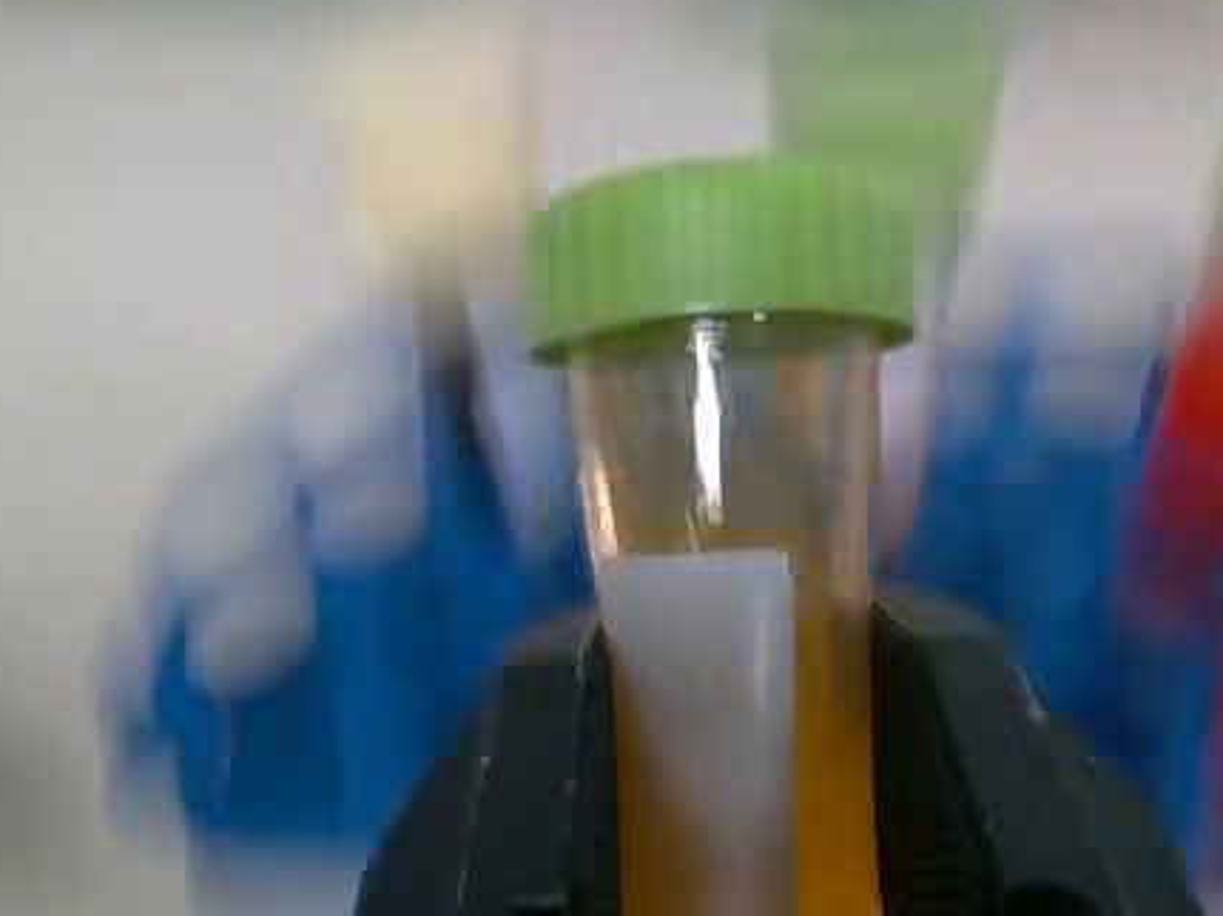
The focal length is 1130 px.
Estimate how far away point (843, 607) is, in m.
0.092
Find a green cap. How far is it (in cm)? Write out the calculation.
Position in the image: (749, 234)
Opposite edges: (530, 264), (911, 245)
Span in the image = sqrt((911 - 530)^2 + (264 - 245)^2) = 381 px
True span ≈ 3.0 cm
Distance from the camera = focal length * true span / span in the image = 1130 * 3.0 / 381 = 8.9 cm
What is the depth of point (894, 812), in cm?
9.0
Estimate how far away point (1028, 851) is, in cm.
6.7
